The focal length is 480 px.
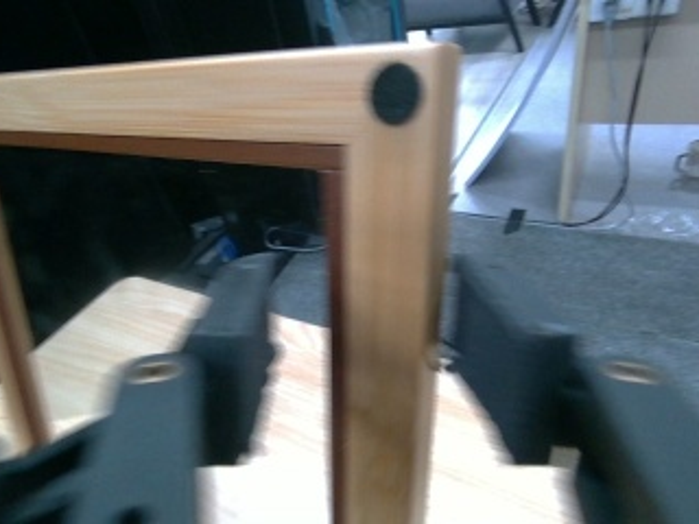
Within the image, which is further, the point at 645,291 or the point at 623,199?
the point at 623,199

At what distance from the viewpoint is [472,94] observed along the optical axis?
2.540 metres

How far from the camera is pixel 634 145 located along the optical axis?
1.850 metres

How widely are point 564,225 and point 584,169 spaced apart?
0.278m

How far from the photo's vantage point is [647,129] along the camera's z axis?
1.903 metres

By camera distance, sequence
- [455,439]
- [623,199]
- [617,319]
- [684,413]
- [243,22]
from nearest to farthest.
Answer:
[684,413]
[455,439]
[243,22]
[617,319]
[623,199]

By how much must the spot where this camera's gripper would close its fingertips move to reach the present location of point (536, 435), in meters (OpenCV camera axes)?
(0.026, 0.020, -0.039)

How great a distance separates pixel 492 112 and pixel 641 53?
114.7 centimetres

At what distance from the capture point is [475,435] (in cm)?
32.9

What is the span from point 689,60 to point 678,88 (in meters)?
0.069

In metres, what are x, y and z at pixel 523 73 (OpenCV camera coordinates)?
(0.923, -1.010, 2.575)

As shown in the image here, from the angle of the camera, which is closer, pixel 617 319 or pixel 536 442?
pixel 536 442

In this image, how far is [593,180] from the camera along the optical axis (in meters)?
1.714

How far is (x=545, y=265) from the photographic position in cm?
145.5

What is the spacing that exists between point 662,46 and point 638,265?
0.571 metres

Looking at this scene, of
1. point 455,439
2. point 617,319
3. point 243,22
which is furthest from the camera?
point 617,319

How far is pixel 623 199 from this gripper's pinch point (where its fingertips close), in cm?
177.1

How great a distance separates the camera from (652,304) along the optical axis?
1.269 metres

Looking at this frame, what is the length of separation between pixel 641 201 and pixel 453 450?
1583 mm

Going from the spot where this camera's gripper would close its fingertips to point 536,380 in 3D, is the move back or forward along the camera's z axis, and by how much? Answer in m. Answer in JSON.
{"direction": "back", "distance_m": 0.041}

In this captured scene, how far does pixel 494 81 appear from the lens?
2619 millimetres

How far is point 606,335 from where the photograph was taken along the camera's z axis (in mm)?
1225

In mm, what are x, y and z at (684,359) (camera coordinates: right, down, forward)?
(774, 225, 1133)

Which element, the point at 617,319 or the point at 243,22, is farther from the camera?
the point at 617,319

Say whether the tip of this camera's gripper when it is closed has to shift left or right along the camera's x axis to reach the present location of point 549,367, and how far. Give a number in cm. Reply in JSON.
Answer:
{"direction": "right", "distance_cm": 2.6}

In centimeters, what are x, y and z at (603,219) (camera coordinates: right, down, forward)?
(81.6, -13.7, 156.5)

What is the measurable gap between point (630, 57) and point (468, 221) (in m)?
0.675
